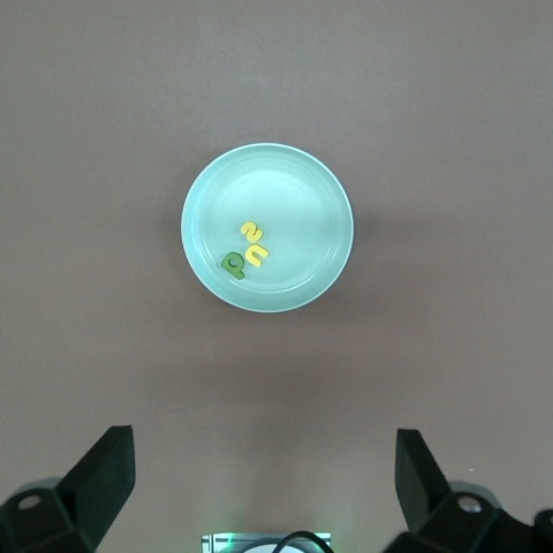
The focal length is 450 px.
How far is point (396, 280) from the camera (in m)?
0.558
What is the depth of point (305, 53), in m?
0.483
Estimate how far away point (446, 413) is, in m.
0.605
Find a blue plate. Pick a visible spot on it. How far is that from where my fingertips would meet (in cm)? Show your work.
Where the fingertips would meet: at (269, 440), depth ≈ 16.4 cm
Blue plate: at (266, 219), depth ≈ 53.2 cm
Ahead = object depth - fingertip depth = 53.2 - 16.4 = 36.8 cm
Right of the fingertips ≈ -2.8 cm
Down from the fingertips ≈ -13.0 cm
Straight-line distance = sqrt(ahead^2 + right^2 + down^2) = sqrt(36.8^2 + (-2.8)^2 + (-13.0)^2) = 39.1 cm
